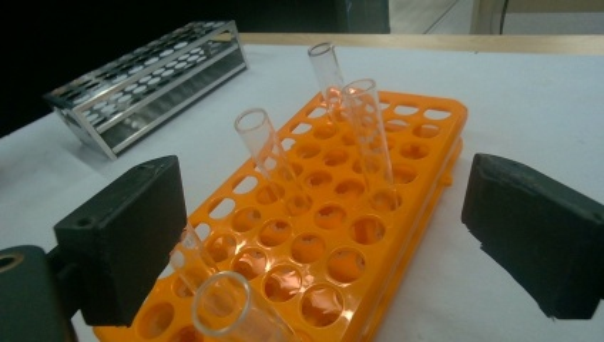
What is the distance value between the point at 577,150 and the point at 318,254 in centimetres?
21.3

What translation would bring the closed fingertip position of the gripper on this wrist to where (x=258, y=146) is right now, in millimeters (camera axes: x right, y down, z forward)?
(-28, -17, 25)

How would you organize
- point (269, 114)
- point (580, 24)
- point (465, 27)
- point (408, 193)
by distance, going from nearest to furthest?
point (408, 193) → point (269, 114) → point (580, 24) → point (465, 27)

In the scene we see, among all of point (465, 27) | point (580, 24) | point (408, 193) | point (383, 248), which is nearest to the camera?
point (383, 248)

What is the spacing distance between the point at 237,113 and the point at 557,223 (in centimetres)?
35.9

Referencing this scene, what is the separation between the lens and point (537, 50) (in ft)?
1.242

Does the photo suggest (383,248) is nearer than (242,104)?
Yes

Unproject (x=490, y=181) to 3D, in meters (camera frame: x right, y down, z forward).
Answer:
(0.049, 0.003, 0.079)

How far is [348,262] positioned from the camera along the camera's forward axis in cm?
15.1

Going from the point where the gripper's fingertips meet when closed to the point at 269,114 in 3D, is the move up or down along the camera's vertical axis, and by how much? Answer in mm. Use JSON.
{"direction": "up", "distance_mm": 73}

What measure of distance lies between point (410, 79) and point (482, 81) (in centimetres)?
7.2

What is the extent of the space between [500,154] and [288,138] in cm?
16.6

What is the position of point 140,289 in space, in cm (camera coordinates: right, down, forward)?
(-3.8, 2.8, 7.2)

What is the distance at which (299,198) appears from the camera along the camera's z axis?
6.71 inches

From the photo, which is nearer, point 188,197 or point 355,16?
point 188,197

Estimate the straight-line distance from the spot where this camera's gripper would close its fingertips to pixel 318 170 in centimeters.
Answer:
8.8

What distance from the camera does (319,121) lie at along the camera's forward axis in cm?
24.0

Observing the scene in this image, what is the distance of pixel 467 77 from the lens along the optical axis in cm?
33.1

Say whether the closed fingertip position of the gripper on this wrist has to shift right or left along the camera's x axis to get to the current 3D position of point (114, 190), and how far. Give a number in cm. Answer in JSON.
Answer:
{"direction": "left", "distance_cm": 5.3}

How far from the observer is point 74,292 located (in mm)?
60

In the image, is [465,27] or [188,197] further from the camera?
[465,27]

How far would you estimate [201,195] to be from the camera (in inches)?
11.23

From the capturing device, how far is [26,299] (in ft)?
0.156

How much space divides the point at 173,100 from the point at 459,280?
0.382 meters

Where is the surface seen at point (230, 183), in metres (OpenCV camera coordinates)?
(-0.048, 0.008, 0.210)

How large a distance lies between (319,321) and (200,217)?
9.9 cm

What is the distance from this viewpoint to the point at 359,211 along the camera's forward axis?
6.64 inches
